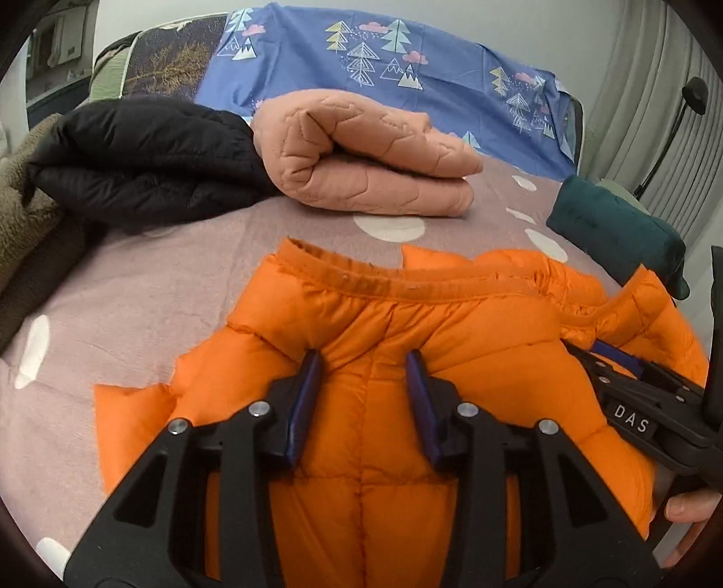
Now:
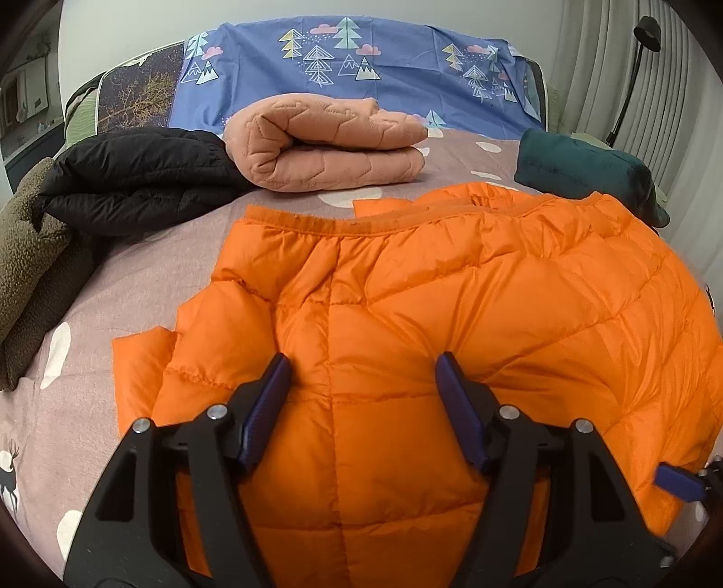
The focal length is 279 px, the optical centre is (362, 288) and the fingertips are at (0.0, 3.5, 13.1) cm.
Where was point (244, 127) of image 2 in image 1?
[282, 122]
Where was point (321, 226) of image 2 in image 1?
[373, 289]
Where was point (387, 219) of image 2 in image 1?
[450, 284]
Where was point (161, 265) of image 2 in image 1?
[159, 275]
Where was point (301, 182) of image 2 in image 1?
[338, 200]
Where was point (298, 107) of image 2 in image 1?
[351, 110]
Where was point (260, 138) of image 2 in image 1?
[299, 139]
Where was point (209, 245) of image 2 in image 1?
[219, 260]
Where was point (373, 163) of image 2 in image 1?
[421, 191]
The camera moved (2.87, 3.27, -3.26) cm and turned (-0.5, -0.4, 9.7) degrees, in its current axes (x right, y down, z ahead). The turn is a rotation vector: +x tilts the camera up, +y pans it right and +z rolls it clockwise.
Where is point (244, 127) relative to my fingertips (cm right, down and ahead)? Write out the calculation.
Same point in image 1: (282, 122)
Lens distortion: too large to triangulate
Depth ≈ 20.5 cm
Right of the camera ≈ -10.6 cm
Down from the camera ≈ -14.5 cm
From the fingertips = (right, down, depth) - fingertips = (-10.6, -14.5, 20.5) - (0.0, 3.5, 13.1) = (-10.6, -18.0, 7.4) cm
Between the fingers? no
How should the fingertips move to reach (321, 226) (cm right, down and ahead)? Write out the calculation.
Same point in image 1: (373, 289)
Lens distortion: small
Corrected for the turn = (373, 289) rotated by (0.5, 0.4, -9.7) degrees = (375, 285)
Shift in y = 285 - 226 = 59 px
Pixels from centre = 285 - 288 = -3 px
Depth = (focal length * move down - pixels from centre * move ahead) / shift = (279 * 3.27 - (-3) * (-3.26)) / 59 = (912.33 - 9.78) / 59 = 902.55 / 59 = 15.3 cm
Right of the camera = (x - centre x) * depth / focal length = (321 - 362) * 15.3 / 279 = -2.2 cm
Down from the camera = (y - centre y) * depth / focal length = (226 - 288) * 15.3 / 279 = -3.4 cm
From the fingertips = (right, down, depth) - fingertips = (-2.2, -3.4, 15.3) - (0.0, 3.5, 13.1) = (-2.2, -6.9, 2.2) cm
Between the fingers? no
